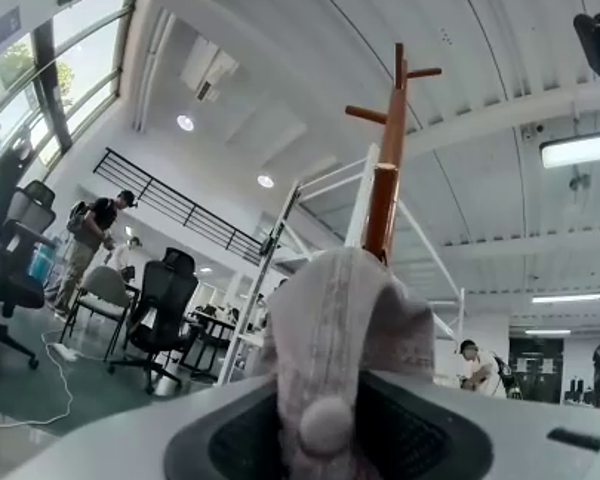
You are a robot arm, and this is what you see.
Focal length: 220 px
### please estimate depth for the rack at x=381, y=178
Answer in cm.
That's 26.0 cm.

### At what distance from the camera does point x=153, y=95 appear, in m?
That's 4.486 m.

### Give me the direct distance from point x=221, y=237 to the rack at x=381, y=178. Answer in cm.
Just about 629.1 cm.

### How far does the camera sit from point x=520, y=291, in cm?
It's roughly 308.4 cm from the lens.

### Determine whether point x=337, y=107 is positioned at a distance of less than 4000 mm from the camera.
Yes

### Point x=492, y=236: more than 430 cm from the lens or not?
No

